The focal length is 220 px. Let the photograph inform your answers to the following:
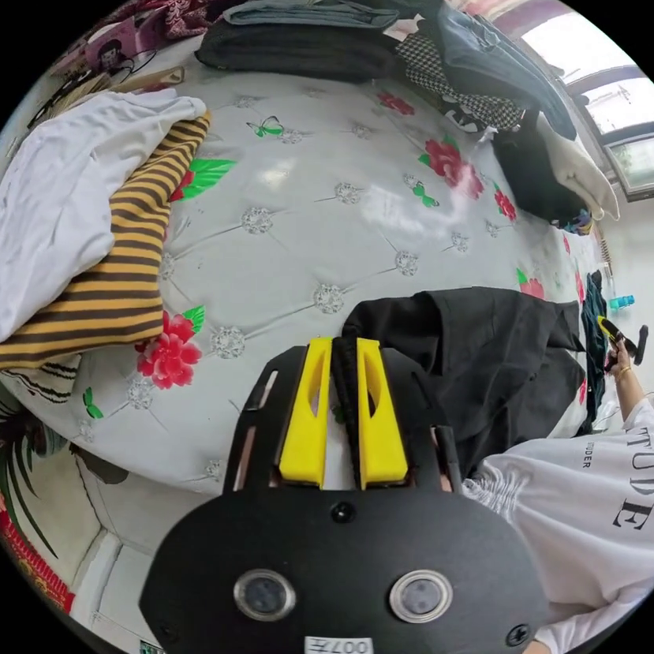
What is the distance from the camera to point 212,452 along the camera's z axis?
0.206m

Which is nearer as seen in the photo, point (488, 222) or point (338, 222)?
point (338, 222)

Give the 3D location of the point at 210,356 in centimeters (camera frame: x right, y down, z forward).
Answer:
(-12.5, 2.9, 21.9)

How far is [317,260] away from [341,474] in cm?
26.5

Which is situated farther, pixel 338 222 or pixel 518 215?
pixel 518 215

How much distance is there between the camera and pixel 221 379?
0.720 ft

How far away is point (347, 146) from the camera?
27.2cm

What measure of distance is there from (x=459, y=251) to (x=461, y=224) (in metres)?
0.057

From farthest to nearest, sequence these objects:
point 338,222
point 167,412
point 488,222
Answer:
1. point 488,222
2. point 338,222
3. point 167,412

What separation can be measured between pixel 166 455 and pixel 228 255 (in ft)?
0.790

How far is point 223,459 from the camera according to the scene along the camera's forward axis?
0.685 feet

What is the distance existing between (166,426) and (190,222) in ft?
0.753

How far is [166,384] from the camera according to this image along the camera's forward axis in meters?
0.202

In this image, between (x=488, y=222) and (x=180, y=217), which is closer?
(x=180, y=217)

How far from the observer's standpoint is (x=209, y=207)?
0.730 feet

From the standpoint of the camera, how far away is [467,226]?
32.4 centimetres

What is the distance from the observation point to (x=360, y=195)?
272 millimetres

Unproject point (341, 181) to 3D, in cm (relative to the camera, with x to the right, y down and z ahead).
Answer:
(1.5, -19.9, 26.6)

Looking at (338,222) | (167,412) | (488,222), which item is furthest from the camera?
(488,222)

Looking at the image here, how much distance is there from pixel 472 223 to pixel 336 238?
27.5cm

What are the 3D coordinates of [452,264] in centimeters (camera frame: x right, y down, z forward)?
(19.6, -10.1, 30.7)

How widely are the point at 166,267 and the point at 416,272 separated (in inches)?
12.38

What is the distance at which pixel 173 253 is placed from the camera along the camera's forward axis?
212mm
